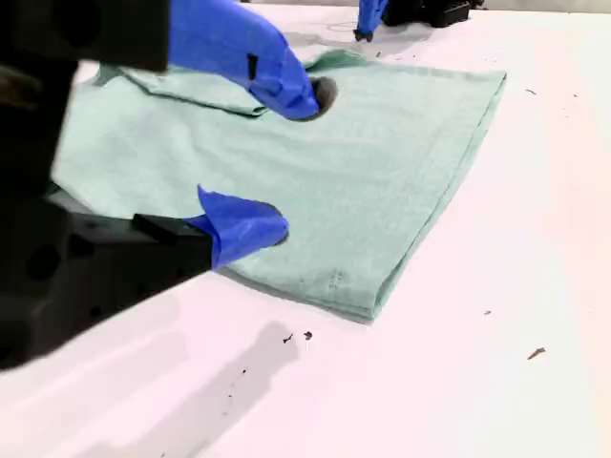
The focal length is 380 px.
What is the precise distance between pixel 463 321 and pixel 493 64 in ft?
0.973

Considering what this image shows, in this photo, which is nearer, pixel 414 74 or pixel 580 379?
pixel 580 379

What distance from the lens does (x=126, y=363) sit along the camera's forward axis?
0.696 ft

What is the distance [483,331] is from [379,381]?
63 millimetres

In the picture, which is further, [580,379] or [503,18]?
[503,18]

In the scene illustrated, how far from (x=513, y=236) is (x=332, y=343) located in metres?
0.136

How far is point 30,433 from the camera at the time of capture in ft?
0.631

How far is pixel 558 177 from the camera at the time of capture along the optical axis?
0.267 m

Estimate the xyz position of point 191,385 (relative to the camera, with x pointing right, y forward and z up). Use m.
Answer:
(-0.063, 0.200, -0.081)

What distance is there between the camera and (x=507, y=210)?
0.830ft

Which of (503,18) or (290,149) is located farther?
(503,18)

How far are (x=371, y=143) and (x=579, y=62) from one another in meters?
0.242

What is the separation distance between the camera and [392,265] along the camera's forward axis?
0.229 meters

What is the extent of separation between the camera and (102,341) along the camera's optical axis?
0.222 m

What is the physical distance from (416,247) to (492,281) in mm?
47

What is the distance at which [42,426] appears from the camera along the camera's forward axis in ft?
0.638

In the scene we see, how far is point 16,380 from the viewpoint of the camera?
21.2cm

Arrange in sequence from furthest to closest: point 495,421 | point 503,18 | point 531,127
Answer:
point 503,18, point 531,127, point 495,421

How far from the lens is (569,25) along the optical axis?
0.417 metres

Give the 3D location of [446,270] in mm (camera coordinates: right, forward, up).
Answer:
(84, 228, -22)

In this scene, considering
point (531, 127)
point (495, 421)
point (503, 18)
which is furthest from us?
point (503, 18)

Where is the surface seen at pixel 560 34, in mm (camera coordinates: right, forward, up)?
(274, 405, 217)

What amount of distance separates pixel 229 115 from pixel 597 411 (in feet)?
1.093
